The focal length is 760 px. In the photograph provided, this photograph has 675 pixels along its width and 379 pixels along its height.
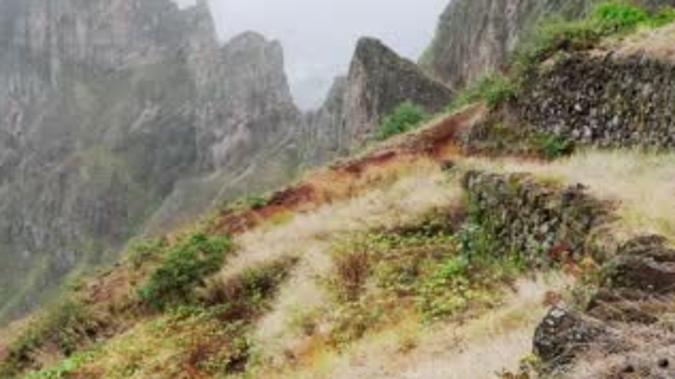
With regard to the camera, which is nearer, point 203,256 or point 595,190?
point 595,190

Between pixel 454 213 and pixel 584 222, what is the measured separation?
4602 mm

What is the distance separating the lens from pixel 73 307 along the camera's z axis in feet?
51.3

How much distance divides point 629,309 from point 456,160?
13.2m

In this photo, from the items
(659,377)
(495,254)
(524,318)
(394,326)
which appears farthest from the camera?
(495,254)

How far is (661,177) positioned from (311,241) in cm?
586

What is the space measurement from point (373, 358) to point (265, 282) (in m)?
5.54

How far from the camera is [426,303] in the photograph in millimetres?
8777

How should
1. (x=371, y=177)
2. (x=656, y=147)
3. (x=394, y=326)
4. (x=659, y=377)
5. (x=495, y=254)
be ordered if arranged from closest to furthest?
(x=659, y=377), (x=394, y=326), (x=495, y=254), (x=656, y=147), (x=371, y=177)

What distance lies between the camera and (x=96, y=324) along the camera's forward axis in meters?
14.8

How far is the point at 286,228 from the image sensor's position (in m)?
14.7

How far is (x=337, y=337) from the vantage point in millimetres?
8676

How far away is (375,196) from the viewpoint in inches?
609

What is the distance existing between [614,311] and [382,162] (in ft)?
60.6

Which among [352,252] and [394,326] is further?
[352,252]

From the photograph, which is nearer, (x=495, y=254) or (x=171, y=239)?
(x=495, y=254)

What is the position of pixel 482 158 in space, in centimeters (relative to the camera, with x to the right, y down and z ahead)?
(348, -75, 1810)

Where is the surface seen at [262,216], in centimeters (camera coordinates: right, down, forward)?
(-190, 67, 1961)

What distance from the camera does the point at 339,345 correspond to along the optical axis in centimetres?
824

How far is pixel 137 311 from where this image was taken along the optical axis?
14.3 meters

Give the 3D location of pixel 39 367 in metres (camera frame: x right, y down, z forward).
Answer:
(-5.19, 3.09, 13.63)

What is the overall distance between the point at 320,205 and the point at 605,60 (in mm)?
7191

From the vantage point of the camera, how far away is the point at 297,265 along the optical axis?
12202mm
